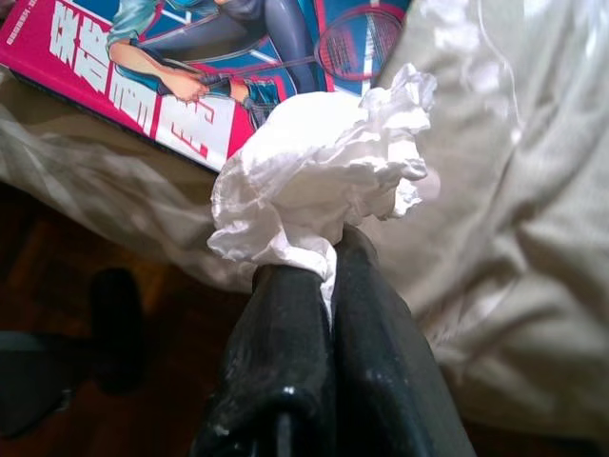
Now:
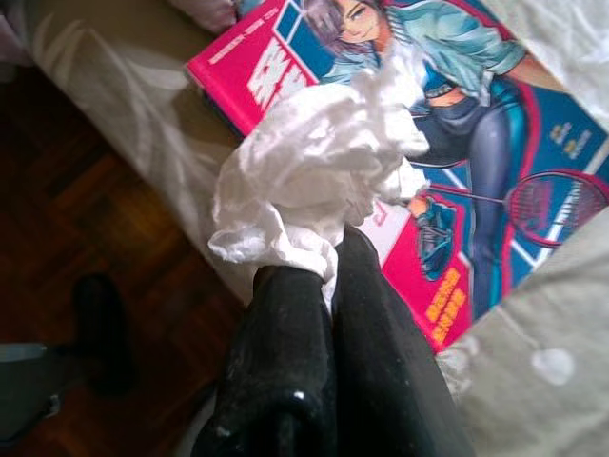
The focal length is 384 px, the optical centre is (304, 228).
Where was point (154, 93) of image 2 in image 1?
out of view
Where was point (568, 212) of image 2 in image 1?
[373, 44]
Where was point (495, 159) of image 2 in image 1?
[291, 25]
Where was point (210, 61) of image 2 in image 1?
[8, 42]
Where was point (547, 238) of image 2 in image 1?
[364, 73]
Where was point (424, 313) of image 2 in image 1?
hidden
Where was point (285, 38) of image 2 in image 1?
out of view
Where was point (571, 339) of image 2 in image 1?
[427, 154]
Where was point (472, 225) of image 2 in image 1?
[293, 88]
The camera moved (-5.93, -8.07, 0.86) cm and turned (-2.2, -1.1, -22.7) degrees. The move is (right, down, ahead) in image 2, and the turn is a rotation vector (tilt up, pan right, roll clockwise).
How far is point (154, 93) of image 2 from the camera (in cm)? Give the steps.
In image 1: out of view, so can't triangulate
Depth by eye ≈ 22.7 cm
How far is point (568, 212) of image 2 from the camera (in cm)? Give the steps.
In image 1: (373, 44)
Lens distortion: small
Without the rotation = (373, 44) rotated by (2.2, 1.1, 22.7) degrees = (452, 69)
Disparity in y = 69 - 212 = -143 px
Pixels from centre = 69 - 228 = -159 px
Depth = (focal length * move down - pixels from centre * move ahead) / disparity = (384 * (-8.07) - (-159) * 0.86) / (-143) = (-3098.88 - (-136.74)) / (-143) = -2962.14 / (-143) = 20.7 cm
